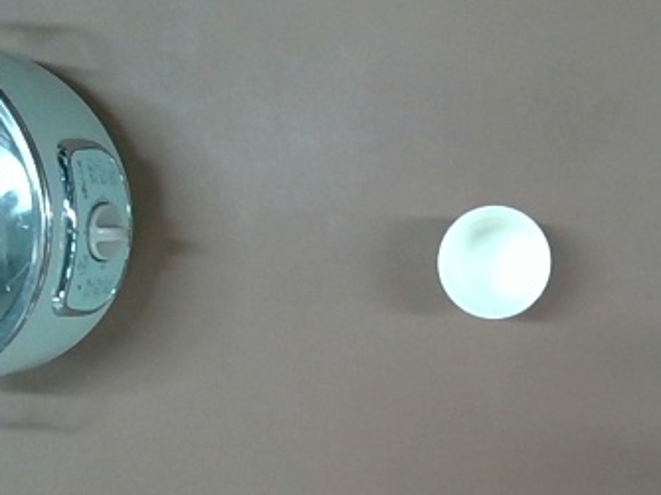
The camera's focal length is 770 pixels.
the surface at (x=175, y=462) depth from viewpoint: 65 cm
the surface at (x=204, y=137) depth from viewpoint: 64 cm
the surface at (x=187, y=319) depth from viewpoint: 65 cm
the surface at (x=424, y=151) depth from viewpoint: 61 cm
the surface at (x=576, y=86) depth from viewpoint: 58 cm
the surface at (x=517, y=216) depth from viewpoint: 51 cm
